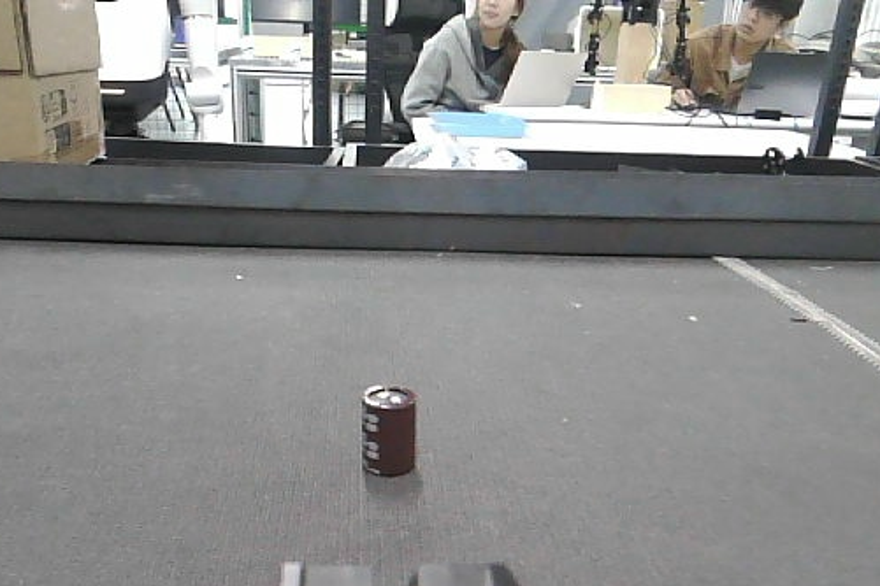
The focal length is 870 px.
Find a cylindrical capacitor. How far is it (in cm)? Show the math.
Position in the image: (389, 404)
Endpoints: (389, 386), (389, 474)
Apparent size = 474 − 386 = 88 px
Actual size ≈ 4.7 cm
Depth = focal length × actual size / apparent size = 870 × 4.7 / 88 = 46.5 cm
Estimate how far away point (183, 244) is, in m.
0.884
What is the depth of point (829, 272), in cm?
88.0
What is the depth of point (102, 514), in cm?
42.2
